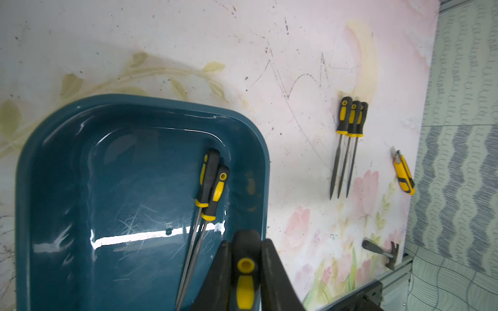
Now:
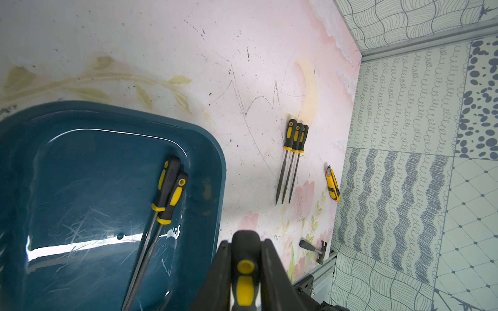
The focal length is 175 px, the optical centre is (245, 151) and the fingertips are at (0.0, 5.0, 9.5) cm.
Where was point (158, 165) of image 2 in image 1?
[198, 159]
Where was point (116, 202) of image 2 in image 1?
[162, 198]
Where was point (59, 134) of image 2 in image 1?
[106, 134]
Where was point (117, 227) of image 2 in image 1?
[165, 223]
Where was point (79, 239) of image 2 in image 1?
[133, 232]
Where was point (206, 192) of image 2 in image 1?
[250, 186]
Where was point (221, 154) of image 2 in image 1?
[263, 143]
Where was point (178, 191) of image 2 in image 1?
[220, 186]
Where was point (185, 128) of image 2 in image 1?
[222, 115]
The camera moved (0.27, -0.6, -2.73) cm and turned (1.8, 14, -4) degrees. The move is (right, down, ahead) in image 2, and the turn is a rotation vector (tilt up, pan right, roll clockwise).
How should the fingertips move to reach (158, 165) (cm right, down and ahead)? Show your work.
Same point in image 1: (198, 159)
Lens distortion: small
Without the rotation = (198, 159) rotated by (-1.8, -14, 4) degrees = (147, 160)
Disparity in x = 147 − 158 = -11 px
Pixels from centre = 147 − 245 = -98 px
Depth = (focal length × move right − pixels from centre × move ahead) / disparity = (175 × 0.27 − (-98) × (-2.73)) / (-11) = (47.25 − 267.54) / (-11) = -220.29 / (-11) = 20.0 cm
Right of the camera = (x − centre x) × depth / focal length = (158 − 245) × 20.0 / 175 = -9.9 cm
Down from the camera = (y − centre y) × depth / focal length = (165 − 151) × 20.0 / 175 = 1.6 cm
Offset = (right, down, depth) − fingertips = (-9.9, 1.6, 20.0) − (0.0, 5.0, 9.5) = (-9.9, -3.4, 10.5) cm
Would the fingertips close on that exact spot? no
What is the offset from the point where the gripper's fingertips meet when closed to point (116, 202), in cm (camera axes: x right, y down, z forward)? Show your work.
Same point in image 1: (162, 198)
Lens distortion: small
Without the rotation = (162, 198) rotated by (-1.8, -14, 4) degrees = (96, 204)
Disparity in x = 96 − 116 = -20 px
Pixels from centre = 96 − 245 = -149 px
Depth = (focal length × move right − pixels from centre × move ahead) / disparity = (175 × 0.27 − (-149) × (-2.73)) / (-20) = (47.25 − 406.77) / (-20) = -359.52 / (-20) = 18.0 cm
Right of the camera ≈ -13.3 cm
Down from the camera ≈ 4.9 cm
Offset = (right, down, depth) − fingertips = (-13.3, 4.9, 18.0) − (0.0, 5.0, 9.5) = (-13.3, -0.1, 8.5) cm
Would the fingertips close on that exact spot? no
